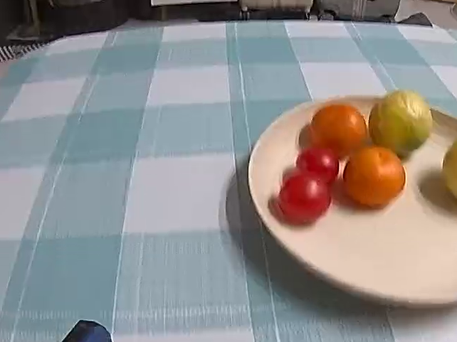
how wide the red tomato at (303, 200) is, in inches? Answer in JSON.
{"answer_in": 1.4}
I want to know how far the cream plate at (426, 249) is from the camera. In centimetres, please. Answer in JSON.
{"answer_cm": 29.1}
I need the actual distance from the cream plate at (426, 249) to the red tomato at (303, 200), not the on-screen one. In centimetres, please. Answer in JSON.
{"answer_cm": 9.1}
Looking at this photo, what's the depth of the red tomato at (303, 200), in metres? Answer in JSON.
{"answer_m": 0.284}
